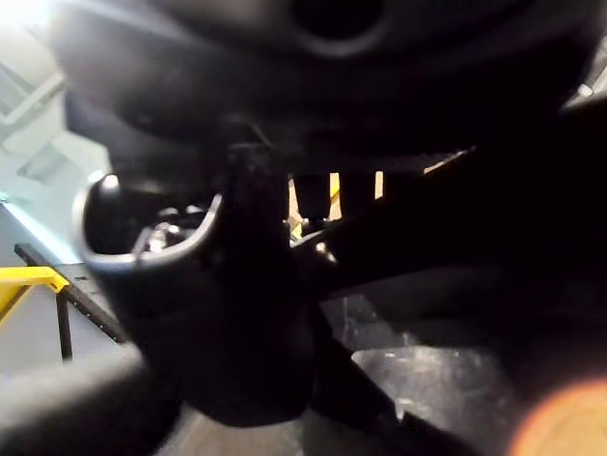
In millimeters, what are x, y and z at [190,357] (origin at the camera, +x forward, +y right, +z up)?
(61, -23, -27)

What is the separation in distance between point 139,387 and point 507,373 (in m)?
0.083

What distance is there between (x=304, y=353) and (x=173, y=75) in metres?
0.068

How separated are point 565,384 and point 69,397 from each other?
0.102 metres

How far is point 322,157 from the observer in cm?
6.1

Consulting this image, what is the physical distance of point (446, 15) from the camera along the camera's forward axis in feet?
0.134

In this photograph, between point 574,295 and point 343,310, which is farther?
point 343,310

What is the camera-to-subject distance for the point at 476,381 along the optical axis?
7.1 cm

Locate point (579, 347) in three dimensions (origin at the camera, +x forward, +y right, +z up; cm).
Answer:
(6.0, 5.9, -2.5)

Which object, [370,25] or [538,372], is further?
[538,372]

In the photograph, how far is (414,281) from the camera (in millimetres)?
80

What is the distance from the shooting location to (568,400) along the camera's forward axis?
0.194 feet

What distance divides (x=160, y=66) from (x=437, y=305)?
0.267 ft

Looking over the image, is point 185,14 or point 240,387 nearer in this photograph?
point 185,14

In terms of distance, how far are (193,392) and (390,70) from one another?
7.6 cm

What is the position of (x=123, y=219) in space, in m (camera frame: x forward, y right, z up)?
(0.063, -0.038, 0.002)

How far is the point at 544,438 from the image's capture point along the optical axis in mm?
60

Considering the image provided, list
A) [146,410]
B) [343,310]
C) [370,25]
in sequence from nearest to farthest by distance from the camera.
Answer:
[370,25], [146,410], [343,310]

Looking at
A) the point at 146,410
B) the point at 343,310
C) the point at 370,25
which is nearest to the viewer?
the point at 370,25

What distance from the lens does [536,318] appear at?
0.223ft

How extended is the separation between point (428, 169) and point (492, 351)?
0.047m

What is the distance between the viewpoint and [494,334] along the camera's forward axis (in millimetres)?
71

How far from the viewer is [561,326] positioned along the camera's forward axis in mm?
64
